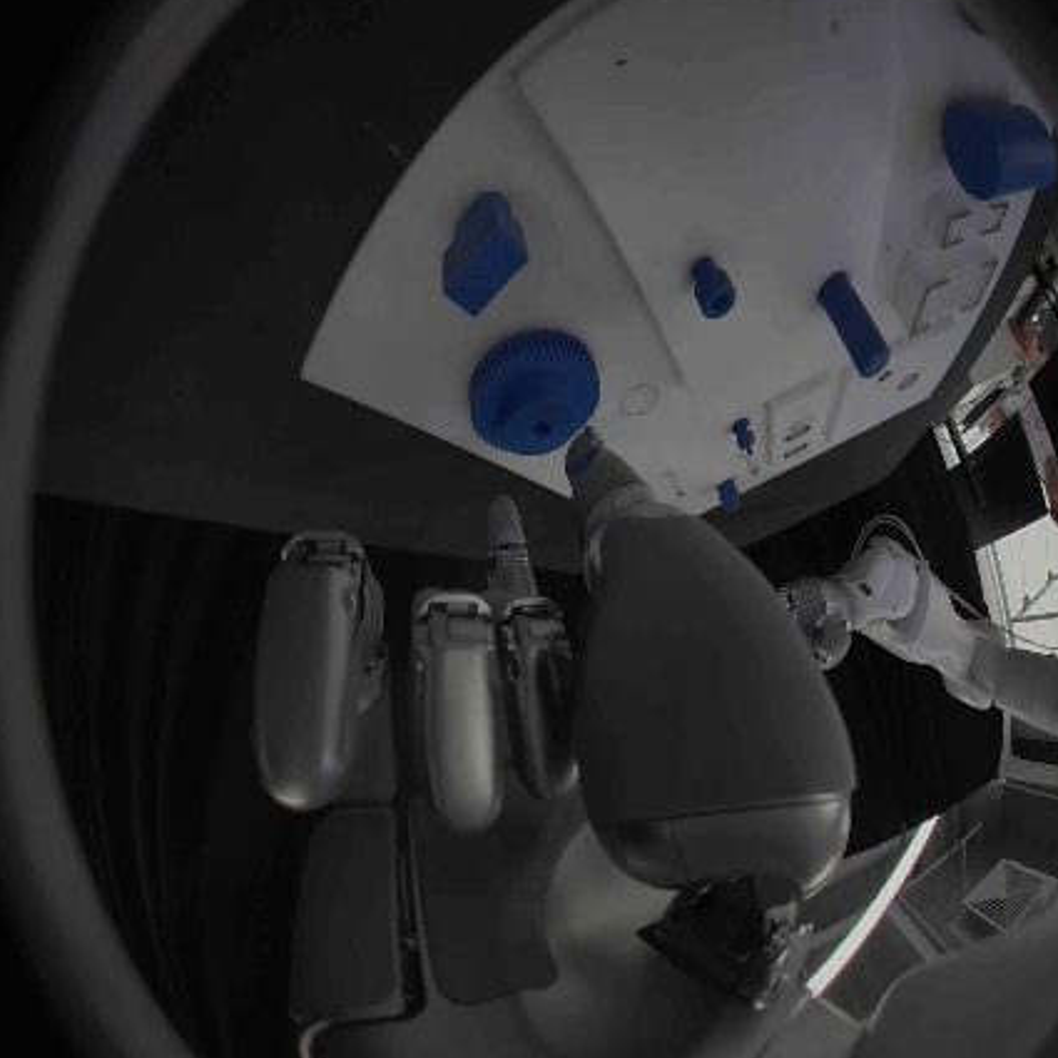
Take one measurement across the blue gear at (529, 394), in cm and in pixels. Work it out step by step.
Actual size ≈ 5.5 cm
Opposite edges: (485, 439), (582, 342)
Size in pixels = √((582 - 485)² + (439 - 342)²) = 137 px
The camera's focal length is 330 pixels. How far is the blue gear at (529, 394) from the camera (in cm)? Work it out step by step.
Distance = focal length × actual size / size in pixels = 330 × 5.5 / 137 = 13.2 cm
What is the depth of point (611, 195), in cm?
7.0
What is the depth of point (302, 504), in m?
0.165
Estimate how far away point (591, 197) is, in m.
0.070
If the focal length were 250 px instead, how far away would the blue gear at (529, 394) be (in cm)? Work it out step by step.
Distance = focal length × actual size / size in pixels = 250 × 5.5 / 137 = 10.0 cm
